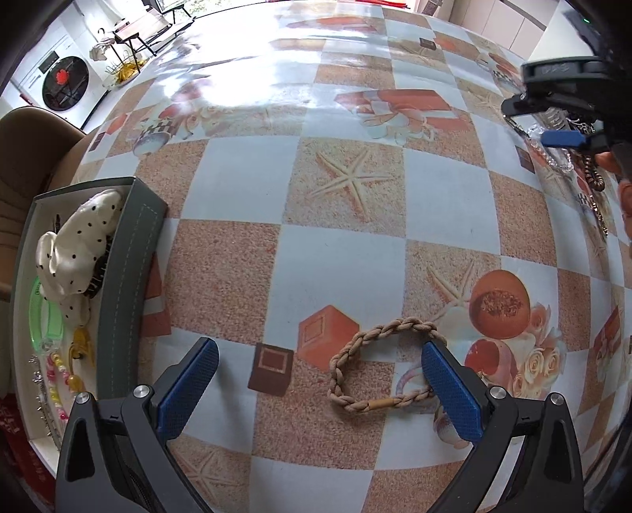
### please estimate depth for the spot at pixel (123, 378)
10 centimeters.

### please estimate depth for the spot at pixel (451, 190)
13 centimeters.

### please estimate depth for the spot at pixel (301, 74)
16 centimeters.

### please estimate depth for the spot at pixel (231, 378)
11 centimeters.

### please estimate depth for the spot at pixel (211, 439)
10 centimeters.

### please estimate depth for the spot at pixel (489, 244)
12 centimeters.

